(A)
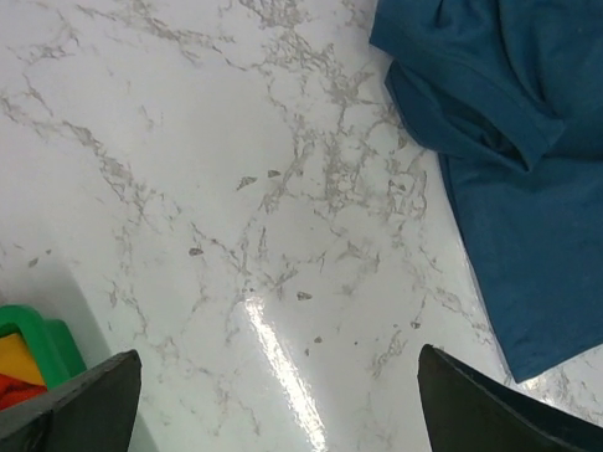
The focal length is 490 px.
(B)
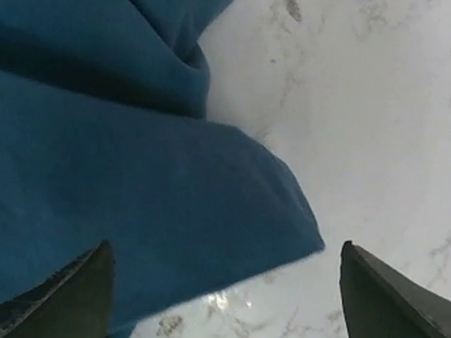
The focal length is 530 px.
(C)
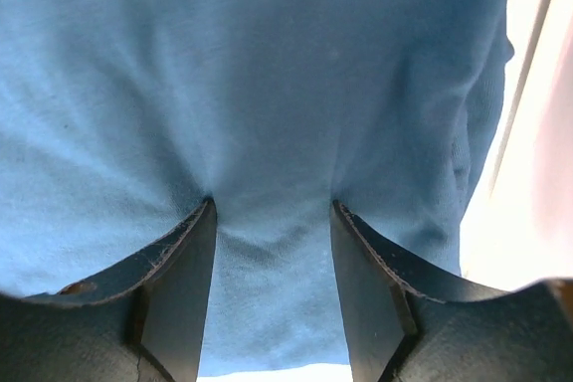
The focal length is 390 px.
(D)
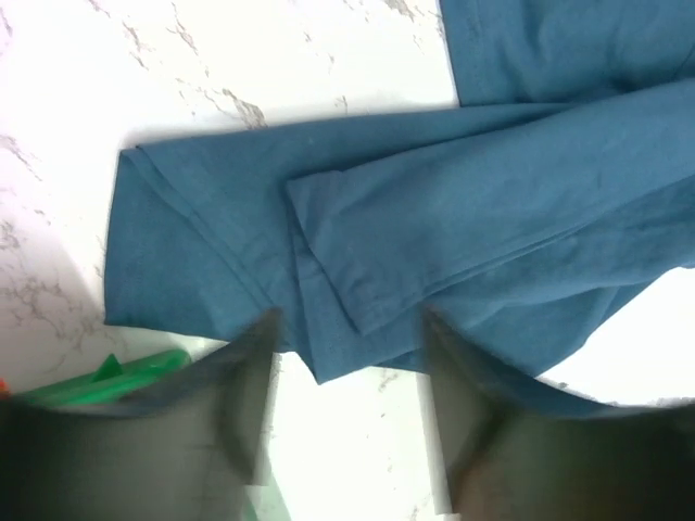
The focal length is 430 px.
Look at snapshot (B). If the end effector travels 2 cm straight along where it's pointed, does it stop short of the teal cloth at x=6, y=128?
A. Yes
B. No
A.
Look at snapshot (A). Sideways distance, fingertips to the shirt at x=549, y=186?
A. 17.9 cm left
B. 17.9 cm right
B.
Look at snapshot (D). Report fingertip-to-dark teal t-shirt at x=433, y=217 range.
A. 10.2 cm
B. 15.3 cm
A.
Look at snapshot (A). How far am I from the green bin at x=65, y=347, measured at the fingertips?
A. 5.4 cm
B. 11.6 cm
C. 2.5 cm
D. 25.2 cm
D.
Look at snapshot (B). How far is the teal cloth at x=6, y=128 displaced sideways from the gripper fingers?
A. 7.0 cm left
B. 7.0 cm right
A.
